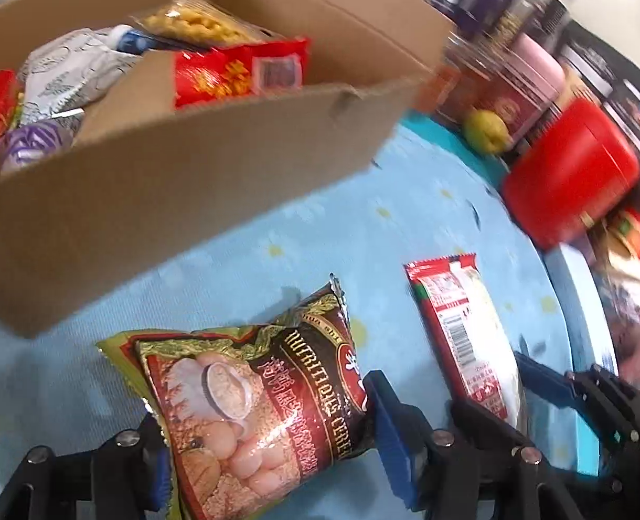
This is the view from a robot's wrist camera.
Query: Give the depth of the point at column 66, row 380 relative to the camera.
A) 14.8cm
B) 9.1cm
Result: B
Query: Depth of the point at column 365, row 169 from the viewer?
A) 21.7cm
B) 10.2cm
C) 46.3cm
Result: A
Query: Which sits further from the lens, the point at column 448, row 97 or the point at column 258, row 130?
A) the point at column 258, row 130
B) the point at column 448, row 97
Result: B
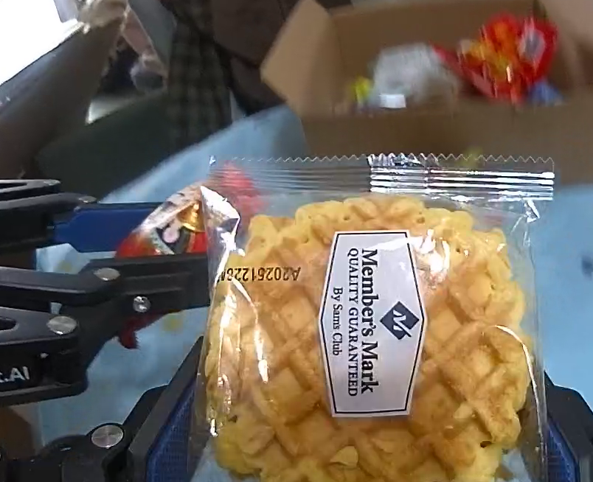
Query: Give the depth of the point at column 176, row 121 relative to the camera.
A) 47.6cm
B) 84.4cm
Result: B
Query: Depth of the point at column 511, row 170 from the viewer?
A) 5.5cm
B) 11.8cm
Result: B
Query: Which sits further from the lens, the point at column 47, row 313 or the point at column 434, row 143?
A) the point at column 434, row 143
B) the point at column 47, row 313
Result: A
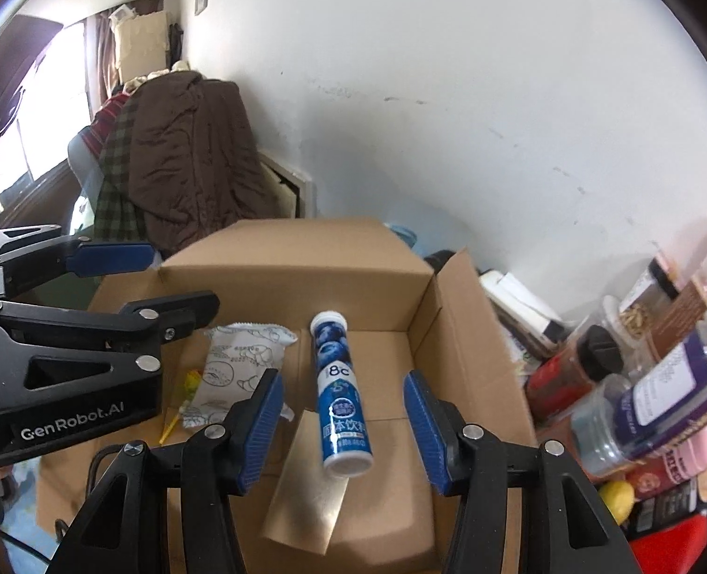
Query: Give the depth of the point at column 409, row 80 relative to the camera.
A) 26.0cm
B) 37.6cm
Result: B
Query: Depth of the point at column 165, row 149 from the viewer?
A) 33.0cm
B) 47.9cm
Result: B
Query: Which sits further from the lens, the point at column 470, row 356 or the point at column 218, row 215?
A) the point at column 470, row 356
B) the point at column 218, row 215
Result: B
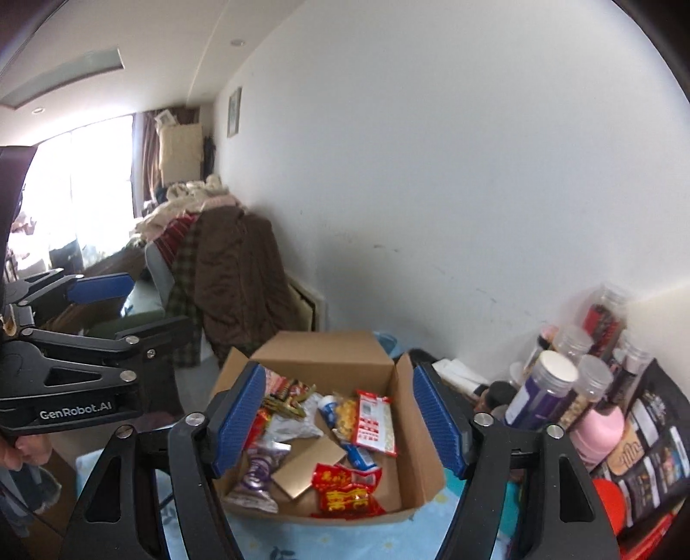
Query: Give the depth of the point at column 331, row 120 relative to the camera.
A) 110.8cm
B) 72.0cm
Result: B
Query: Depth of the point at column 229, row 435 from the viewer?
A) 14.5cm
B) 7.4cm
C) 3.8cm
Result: B
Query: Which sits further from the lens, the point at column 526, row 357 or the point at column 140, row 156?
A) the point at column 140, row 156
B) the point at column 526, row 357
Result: A
